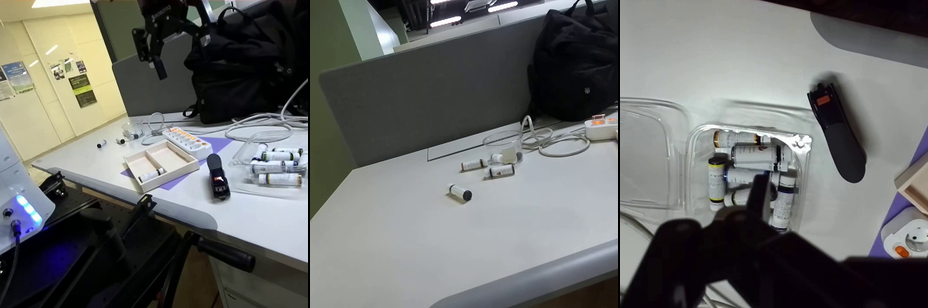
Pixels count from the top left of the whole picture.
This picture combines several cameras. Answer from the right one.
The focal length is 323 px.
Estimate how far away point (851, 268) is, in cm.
8.3
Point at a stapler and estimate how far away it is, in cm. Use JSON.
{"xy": [842, 138], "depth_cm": 38.4}
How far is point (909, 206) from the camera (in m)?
0.47
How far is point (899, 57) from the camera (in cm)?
40.3
